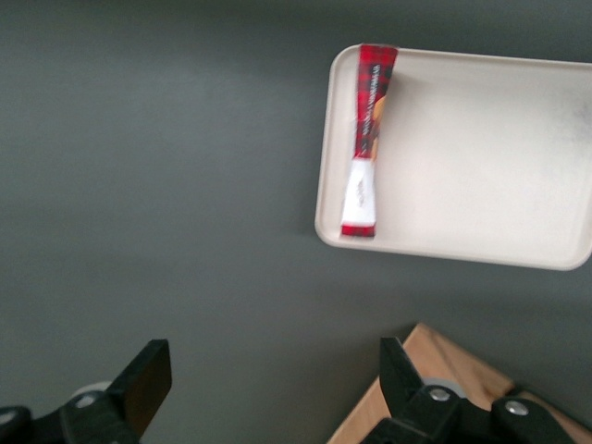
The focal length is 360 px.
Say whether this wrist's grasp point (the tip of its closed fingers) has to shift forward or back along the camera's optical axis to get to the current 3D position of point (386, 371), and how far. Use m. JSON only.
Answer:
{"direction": "back", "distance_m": 0.027}

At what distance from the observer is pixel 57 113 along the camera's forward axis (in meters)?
0.514

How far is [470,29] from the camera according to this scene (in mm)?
452

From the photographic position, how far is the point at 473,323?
1.722 feet

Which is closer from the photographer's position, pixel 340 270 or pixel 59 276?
pixel 340 270

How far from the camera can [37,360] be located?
1.959 feet

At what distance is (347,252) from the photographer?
1.706 feet

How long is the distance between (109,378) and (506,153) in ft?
2.289

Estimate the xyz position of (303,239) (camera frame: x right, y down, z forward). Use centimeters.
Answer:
(0.7, 1.8, 52.1)

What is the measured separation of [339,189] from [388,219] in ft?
0.270

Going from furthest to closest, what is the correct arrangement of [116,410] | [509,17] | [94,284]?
[94,284]
[509,17]
[116,410]

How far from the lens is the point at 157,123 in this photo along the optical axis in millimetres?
506

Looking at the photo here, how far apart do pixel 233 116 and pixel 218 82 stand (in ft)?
0.158

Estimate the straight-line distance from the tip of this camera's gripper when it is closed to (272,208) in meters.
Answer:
0.362

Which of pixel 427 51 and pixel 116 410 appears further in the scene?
pixel 427 51

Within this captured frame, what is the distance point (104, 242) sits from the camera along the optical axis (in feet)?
1.794

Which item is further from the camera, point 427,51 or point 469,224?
point 469,224

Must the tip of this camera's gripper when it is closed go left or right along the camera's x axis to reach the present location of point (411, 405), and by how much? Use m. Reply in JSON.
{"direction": "right", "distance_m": 0.044}

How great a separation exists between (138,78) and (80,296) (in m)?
0.349

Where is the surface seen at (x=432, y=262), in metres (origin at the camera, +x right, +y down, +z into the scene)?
(0.191, 0.051, 0.513)

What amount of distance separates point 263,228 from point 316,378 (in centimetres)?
25.2

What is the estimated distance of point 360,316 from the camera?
537 millimetres

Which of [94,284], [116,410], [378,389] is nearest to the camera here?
[116,410]

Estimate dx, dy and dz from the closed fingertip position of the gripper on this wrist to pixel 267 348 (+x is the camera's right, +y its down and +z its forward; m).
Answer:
(-0.036, 0.137, 0.396)

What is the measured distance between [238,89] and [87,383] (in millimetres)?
538

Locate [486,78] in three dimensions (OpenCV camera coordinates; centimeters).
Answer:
(24.2, -19.2, 46.0)

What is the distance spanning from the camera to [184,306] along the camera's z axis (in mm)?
557
